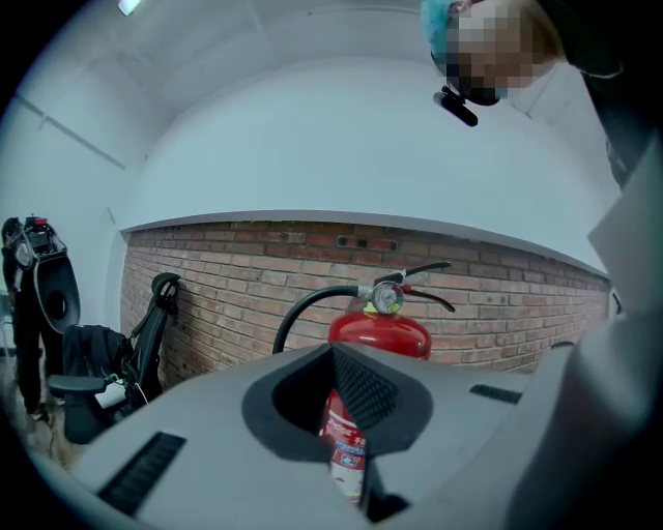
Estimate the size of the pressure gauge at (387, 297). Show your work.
Real span ≈ 3.6 cm
Edge pixels: (387, 282), (387, 314)
Apparent span = 314 − 282 = 32 px
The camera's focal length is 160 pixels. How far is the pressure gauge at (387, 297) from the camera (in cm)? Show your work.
Depth = focal length × real span ÷ apparent span = 160 × 3.6 ÷ 32 = 18.0 cm
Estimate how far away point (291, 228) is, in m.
0.64
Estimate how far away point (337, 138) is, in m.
0.53
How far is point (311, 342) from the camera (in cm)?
55.1
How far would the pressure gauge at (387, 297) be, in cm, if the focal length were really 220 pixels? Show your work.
Depth = focal length × real span ÷ apparent span = 220 × 3.6 ÷ 32 = 24.8 cm
